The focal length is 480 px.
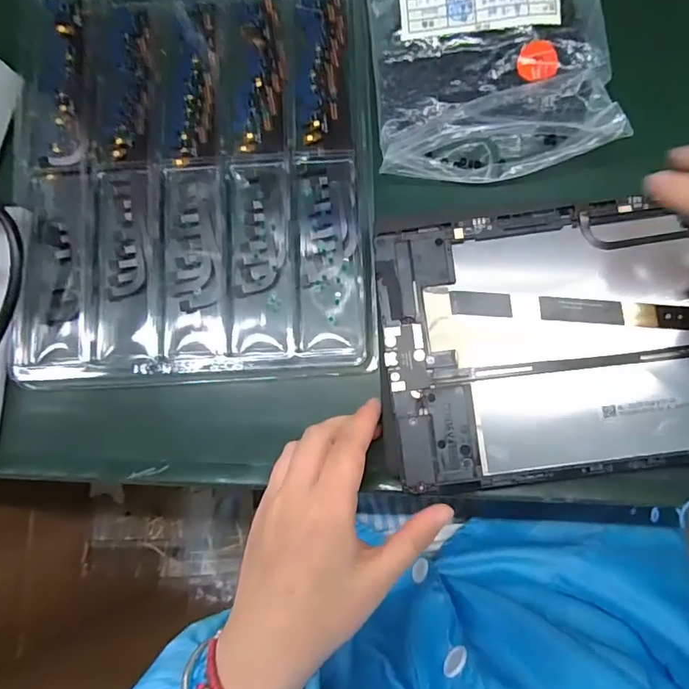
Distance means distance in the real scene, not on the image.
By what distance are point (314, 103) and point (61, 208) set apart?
176 mm

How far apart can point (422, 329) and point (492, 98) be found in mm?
146

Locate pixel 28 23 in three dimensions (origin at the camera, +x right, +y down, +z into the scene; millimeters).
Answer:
(-199, -205, 367)

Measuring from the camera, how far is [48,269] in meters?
0.345

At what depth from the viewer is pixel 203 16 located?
357mm

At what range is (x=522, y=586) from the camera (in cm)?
35.1

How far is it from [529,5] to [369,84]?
0.108 meters

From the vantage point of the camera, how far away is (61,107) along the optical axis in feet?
1.203

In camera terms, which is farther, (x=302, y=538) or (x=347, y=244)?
(x=347, y=244)

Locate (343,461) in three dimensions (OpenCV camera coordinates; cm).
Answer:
(0.1, 5.9, 23.8)

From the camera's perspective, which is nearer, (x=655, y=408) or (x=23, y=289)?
(x=655, y=408)

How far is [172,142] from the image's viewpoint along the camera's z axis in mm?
346

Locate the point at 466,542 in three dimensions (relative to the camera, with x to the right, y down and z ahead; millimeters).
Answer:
(107, 173, 395)

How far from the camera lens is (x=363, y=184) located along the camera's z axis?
0.311 meters

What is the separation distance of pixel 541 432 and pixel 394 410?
8.2 cm

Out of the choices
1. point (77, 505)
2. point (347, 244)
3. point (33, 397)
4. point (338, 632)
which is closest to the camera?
point (338, 632)

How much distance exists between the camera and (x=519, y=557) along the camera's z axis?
1.247ft

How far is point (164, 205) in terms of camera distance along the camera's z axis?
0.333 meters

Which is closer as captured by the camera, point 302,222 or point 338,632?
point 338,632

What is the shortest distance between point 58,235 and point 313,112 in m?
0.183

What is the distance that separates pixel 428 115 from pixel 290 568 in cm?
27.2

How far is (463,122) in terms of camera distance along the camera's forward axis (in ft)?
0.900

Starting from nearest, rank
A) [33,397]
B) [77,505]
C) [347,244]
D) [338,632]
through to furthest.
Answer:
1. [338,632]
2. [347,244]
3. [33,397]
4. [77,505]
